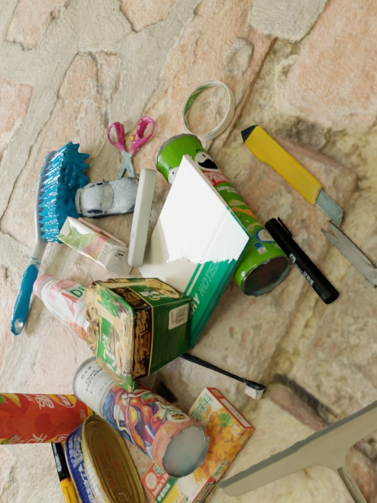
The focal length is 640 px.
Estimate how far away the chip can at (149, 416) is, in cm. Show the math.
Edge pixels: (81, 364), (201, 463)
Physical size parallel to the image plane ≈ 19.8 cm
Apparent size = √((201 − 81)² + (463 − 364)²) = 156 px
Depth = focal length × physical size / apparent size = 640 × 19.8 / 156 = 81.2 cm
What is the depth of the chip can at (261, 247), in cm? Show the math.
Edge pixels: (164, 141), (275, 288)
Physical size parallel to the image plane ≈ 23.4 cm
Apparent size = √((275 − 164)² + (288 − 141)²) = 184 px
Depth = focal length × physical size / apparent size = 640 × 23.4 / 184 = 81.4 cm
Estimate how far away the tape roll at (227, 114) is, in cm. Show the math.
Edge pixels: (209, 80), (208, 141)
Physical size parallel to the image plane ≈ 8.5 cm
Apparent size = √((209 − 208)² + (141 − 80)²) = 61 px
Depth = focal length × physical size / apparent size = 640 × 8.5 / 61 = 89.2 cm
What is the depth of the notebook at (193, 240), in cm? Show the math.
Edge pixels: (187, 155), (190, 348)
Physical size parallel to the image plane ≈ 24.5 cm
Apparent size = √((190 − 187)² + (348 − 155)²) = 193 px
Depth = focal length × physical size / apparent size = 640 × 24.5 / 193 = 81.2 cm
